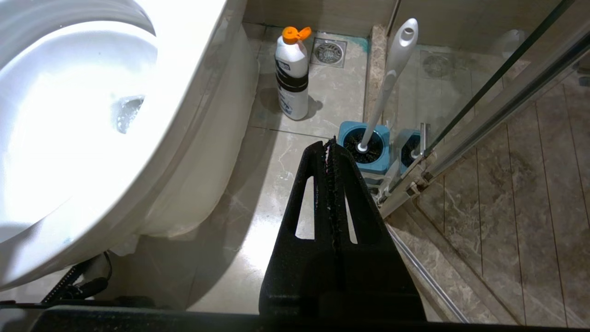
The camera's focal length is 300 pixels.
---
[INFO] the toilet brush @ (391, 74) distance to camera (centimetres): 37.2
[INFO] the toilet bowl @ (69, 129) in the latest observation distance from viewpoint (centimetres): 49.0
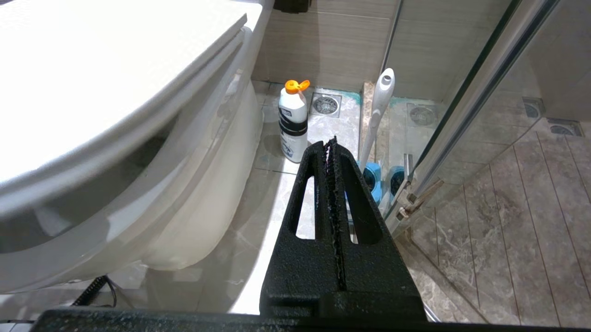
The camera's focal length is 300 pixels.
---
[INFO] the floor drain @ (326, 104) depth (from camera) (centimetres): 95.7
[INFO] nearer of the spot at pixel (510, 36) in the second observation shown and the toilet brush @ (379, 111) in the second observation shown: spot at pixel (510, 36) in the second observation shown
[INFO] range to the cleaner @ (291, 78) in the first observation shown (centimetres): 61.9
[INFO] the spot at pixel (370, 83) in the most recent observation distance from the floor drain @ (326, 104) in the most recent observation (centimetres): 15.3
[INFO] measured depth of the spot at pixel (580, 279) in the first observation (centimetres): 60.8
